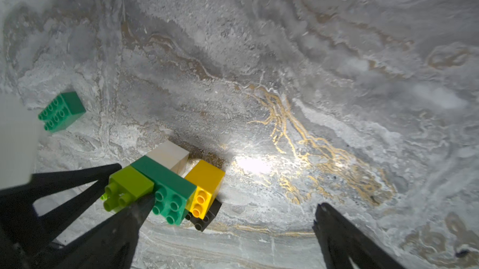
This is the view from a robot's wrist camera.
The side-to-side move that centers the gripper on the yellow brick at <205, 175> is 2.8 cm left.
The yellow brick at <205, 175> sits 18.7 cm from the camera.
